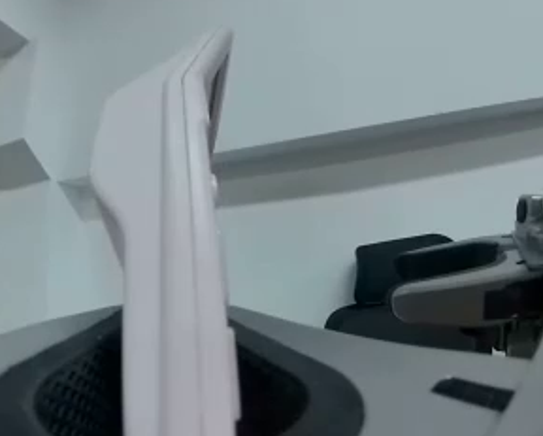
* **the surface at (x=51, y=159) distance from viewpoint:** 86.5 centimeters
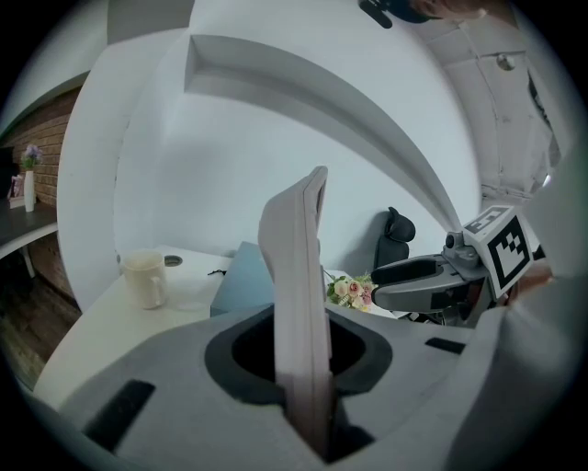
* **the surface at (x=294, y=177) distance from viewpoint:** 52.1 centimeters
